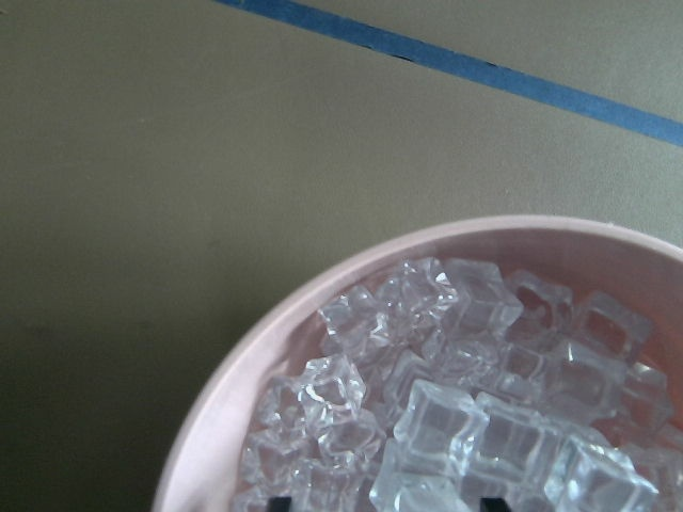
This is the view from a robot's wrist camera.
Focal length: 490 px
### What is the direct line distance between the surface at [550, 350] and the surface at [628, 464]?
4.2 centimeters

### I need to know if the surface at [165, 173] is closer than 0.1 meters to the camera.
no

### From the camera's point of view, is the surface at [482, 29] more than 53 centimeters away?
no

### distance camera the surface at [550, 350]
17.6 centimeters

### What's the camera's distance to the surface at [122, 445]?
22.7 centimeters

